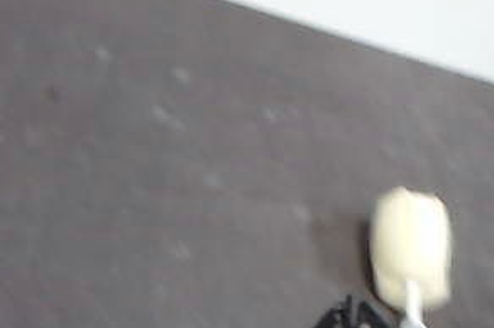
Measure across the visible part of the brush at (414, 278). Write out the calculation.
Actual size: about 4.9 cm
Endpoints: (374, 278), (449, 278)
Size in pixels = 449 - 374 = 75 px
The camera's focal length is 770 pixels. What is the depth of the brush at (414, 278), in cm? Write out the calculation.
Depth = focal length * actual size / size in pixels = 770 * 4.9 / 75 = 50.3 cm
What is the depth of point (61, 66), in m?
0.58
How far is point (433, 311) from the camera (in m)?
0.53
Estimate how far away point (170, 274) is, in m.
0.45
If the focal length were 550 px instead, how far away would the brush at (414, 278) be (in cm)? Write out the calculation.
Depth = focal length * actual size / size in pixels = 550 * 4.9 / 75 = 35.9 cm
